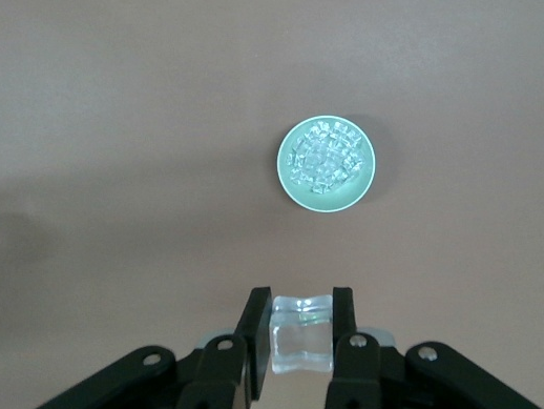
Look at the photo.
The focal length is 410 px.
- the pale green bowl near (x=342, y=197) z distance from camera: 582 mm.
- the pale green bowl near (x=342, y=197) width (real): 135 mm.
